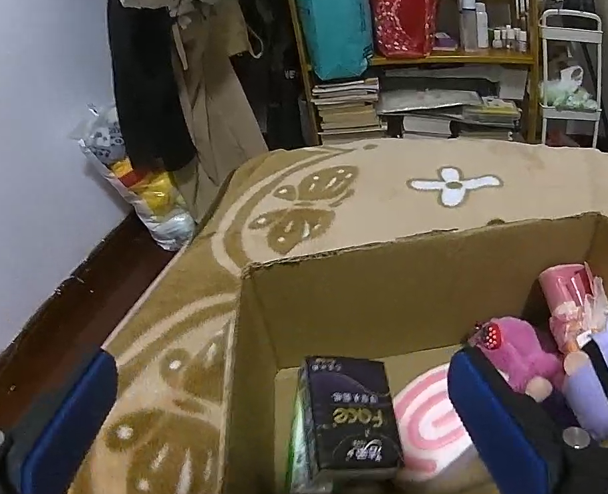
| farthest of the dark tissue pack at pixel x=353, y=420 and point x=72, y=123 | point x=72, y=123 |
